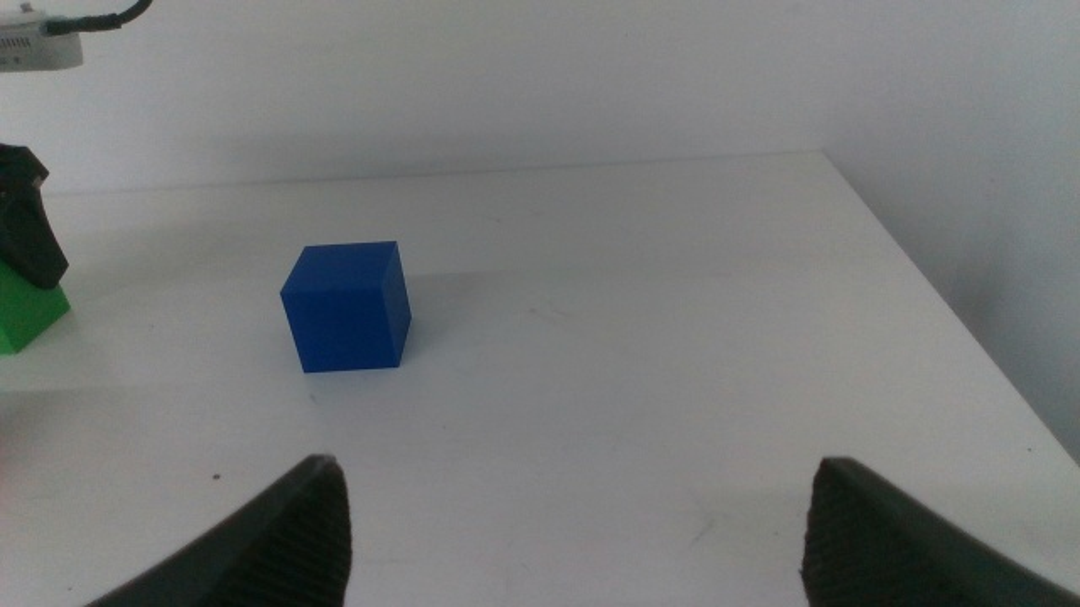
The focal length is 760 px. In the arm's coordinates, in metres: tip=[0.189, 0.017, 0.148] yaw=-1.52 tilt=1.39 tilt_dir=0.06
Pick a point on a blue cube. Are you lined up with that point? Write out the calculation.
Blue cube: pixel (350, 304)
Spot straight below the gripper: below the image
Offset right in the image ≈ -0.108 m
Offset up in the image ≈ 0.243 m
Image right, in the arm's axes = (cos(yaw), sin(yaw)) = (cos(-1.52), sin(-1.52)) = (0.051, -0.999)
Image up, in the arm's axes = (-sin(yaw), cos(yaw)) = (0.999, 0.051)
Move = offset right × image right + offset up × image up = -0.108 × (0.051, -0.999) + 0.243 × (0.999, 0.051) = (0.237, 0.120) m
New position = tip + move = (0.189, 0.017) + (0.237, 0.120) = (0.426, 0.137) m
Distance to move = √(0.237² + 0.120²) = 0.266 m
Lined up (within 0.02 m)? 0.266 ≥ 0.02, so no
